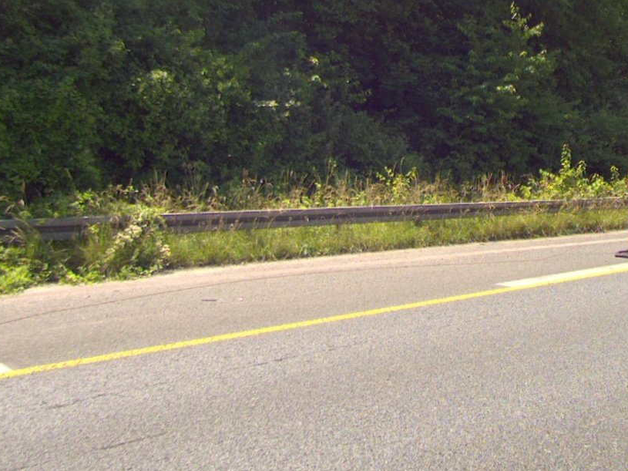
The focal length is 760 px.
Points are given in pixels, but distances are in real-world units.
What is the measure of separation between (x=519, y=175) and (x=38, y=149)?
1399 centimetres

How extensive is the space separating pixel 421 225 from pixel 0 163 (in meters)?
7.77

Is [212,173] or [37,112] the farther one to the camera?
[212,173]

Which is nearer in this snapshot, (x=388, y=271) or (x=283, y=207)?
(x=388, y=271)

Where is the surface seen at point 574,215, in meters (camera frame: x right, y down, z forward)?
(5.97, -0.44, 17.21)

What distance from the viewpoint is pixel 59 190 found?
527 inches

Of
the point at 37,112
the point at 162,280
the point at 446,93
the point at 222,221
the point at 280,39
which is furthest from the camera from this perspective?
the point at 446,93

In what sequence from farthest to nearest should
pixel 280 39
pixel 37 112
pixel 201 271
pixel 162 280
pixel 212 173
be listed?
1. pixel 280 39
2. pixel 212 173
3. pixel 37 112
4. pixel 201 271
5. pixel 162 280

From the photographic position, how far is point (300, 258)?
12455 mm

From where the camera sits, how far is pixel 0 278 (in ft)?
31.4

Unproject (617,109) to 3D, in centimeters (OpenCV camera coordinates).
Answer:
(1114, -440, 2707)

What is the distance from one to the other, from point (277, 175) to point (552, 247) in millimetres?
6020

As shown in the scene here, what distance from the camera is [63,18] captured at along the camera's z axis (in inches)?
586

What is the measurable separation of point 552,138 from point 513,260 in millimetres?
11922

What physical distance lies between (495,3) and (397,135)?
6.98 m

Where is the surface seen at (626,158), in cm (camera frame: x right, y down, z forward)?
(965, -227, 2297)

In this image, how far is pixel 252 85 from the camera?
17601 mm

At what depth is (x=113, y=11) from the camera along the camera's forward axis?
52.9 feet

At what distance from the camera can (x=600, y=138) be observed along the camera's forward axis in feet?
75.7

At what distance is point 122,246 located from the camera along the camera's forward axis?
35.9ft

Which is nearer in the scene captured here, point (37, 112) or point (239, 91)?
point (37, 112)

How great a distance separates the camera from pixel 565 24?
84.4 feet

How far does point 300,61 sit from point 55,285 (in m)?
10.6
